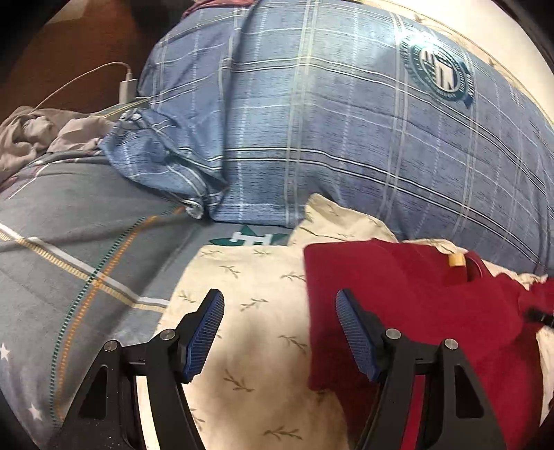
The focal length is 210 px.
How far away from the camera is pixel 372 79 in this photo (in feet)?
0.732

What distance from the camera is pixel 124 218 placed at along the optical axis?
0.193 meters

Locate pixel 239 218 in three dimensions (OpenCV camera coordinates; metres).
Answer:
(-0.060, -0.026, 0.317)

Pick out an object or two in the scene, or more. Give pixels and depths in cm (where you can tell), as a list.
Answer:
- grey quilt [69,242]
- cream leaf-print cloth [260,277]: 21.2 cm
- dark red garment [416,305]
- big blue plaid pillow [346,121]: 25.1 cm

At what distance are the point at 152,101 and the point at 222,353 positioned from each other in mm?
392

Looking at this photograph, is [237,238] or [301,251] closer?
[301,251]

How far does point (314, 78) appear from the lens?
0.780 feet

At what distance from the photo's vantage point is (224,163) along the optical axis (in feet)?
0.973

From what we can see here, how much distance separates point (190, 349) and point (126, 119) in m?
0.334

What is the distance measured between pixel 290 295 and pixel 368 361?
13.2 cm

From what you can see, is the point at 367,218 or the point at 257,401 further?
the point at 367,218

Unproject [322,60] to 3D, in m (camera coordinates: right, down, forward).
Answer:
(0.063, -0.255, 0.227)

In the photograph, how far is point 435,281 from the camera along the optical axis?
19.2 centimetres

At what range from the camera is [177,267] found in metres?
0.232

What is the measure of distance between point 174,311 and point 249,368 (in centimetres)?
9.4

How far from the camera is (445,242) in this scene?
0.266 metres

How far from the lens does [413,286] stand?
0.605ft

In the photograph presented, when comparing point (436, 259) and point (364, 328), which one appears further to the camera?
point (436, 259)
